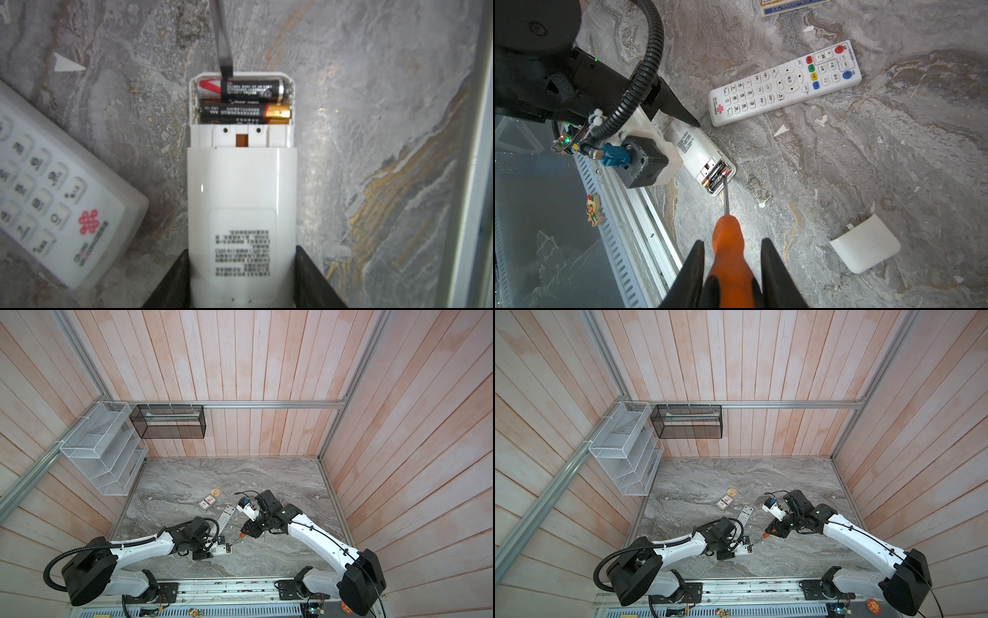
- depth reading for pixel (562, 280): 34.4 centimeters.
- pixel (705, 36) distance to camera: 28.8 centimeters.
- depth reading for pixel (902, 201): 17.5 centimeters.
- measured depth of pixel (918, 160): 17.4 centimeters.
